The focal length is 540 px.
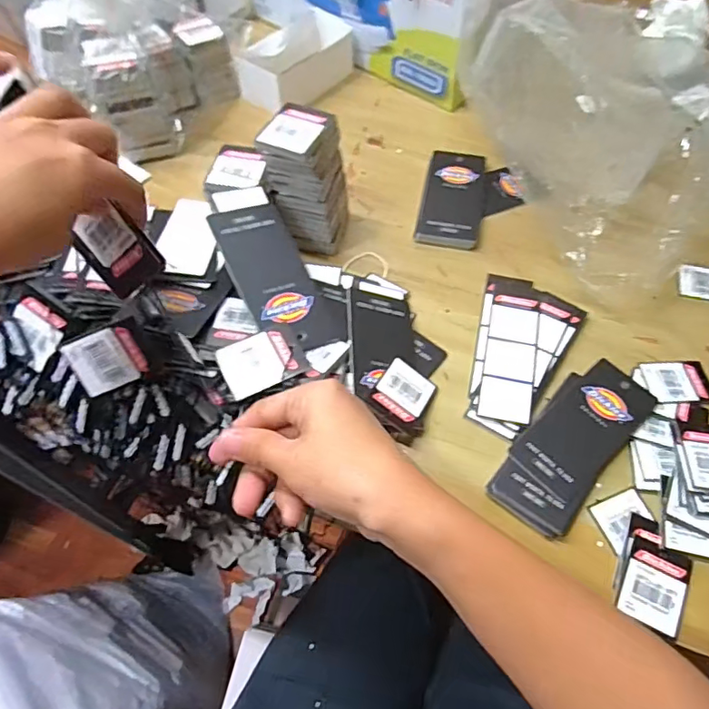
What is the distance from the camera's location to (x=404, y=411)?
35.0 cm

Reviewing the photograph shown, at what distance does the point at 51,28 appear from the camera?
1.717 ft

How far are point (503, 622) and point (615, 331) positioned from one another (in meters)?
0.26

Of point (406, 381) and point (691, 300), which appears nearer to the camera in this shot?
point (406, 381)

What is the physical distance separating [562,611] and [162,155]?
1.596 feet

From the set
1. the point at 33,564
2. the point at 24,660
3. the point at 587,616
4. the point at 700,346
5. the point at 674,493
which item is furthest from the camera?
the point at 33,564

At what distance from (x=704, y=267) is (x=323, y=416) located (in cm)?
37.0

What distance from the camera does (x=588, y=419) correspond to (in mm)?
347

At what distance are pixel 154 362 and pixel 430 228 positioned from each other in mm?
247

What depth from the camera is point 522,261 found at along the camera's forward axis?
0.44 m

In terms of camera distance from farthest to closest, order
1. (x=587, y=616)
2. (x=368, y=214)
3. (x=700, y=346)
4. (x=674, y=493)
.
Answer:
1. (x=368, y=214)
2. (x=700, y=346)
3. (x=674, y=493)
4. (x=587, y=616)

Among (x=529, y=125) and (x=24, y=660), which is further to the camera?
(x=24, y=660)

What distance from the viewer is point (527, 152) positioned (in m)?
0.52

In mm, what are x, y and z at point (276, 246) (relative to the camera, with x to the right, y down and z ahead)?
(-52, -73, 385)

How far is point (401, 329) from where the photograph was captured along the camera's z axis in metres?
0.40

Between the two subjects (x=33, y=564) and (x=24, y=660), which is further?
(x=33, y=564)

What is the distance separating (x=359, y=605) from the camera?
0.48 meters

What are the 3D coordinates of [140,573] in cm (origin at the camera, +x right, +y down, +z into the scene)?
(-43.7, 45.3, 110.9)

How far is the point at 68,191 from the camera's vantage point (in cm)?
26.1

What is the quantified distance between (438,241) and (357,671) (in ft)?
1.24

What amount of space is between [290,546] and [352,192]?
2.748 ft

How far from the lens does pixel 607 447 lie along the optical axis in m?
0.34

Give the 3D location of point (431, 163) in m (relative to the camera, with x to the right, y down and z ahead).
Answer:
(0.073, -0.172, 0.504)
